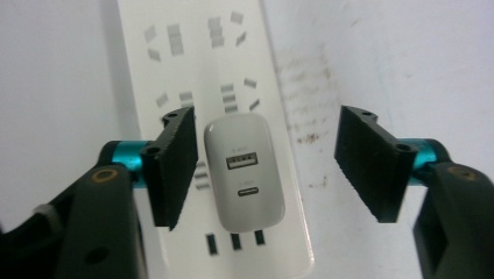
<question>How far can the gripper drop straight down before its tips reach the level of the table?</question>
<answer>approximately 68 mm</answer>
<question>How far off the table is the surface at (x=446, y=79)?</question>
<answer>approximately 0 mm</answer>
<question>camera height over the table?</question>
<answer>approximately 181 mm</answer>
